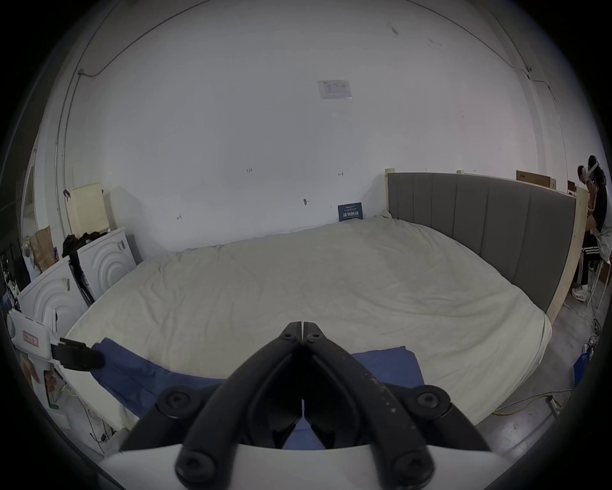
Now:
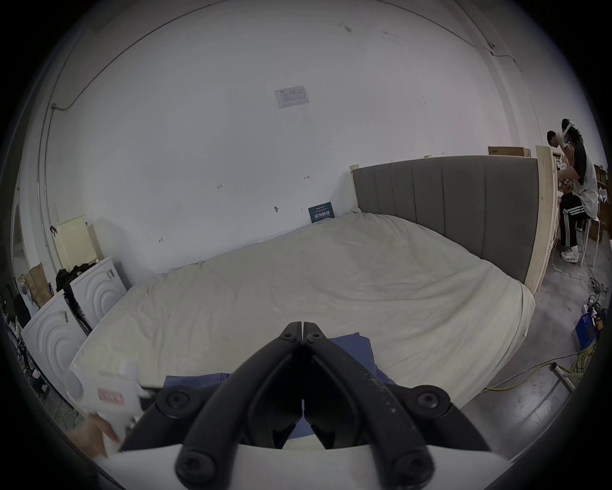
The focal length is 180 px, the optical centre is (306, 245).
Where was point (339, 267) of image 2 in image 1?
[375, 273]
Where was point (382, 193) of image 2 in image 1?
[418, 202]
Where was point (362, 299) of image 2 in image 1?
[403, 310]
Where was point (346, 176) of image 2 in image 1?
[380, 179]
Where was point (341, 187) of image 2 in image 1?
[374, 189]
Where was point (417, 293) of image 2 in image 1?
[455, 311]
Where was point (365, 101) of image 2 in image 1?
[406, 107]
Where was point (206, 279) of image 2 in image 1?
[226, 265]
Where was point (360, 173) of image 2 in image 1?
[396, 178]
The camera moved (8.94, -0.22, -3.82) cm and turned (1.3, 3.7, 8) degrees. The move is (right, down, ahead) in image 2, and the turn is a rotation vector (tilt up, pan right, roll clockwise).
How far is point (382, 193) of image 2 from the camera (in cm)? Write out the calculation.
Same point in image 1: (418, 202)
Lens distortion: too large to triangulate
Depth ≈ 86.9 cm
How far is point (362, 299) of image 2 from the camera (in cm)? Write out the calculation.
Same point in image 1: (403, 310)
Lens distortion: too large to triangulate
Depth ≈ 43.9 cm
